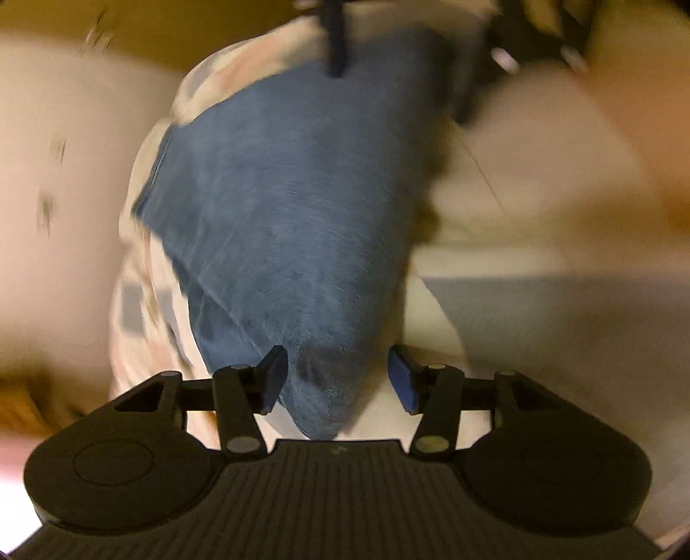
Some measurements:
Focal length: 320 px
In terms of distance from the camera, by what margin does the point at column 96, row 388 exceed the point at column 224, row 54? About 130 cm
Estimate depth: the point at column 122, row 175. About 137 cm
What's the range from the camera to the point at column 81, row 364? About 155 cm
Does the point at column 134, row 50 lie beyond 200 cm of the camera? No
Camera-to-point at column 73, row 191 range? About 121 cm
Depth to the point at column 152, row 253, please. About 55 cm
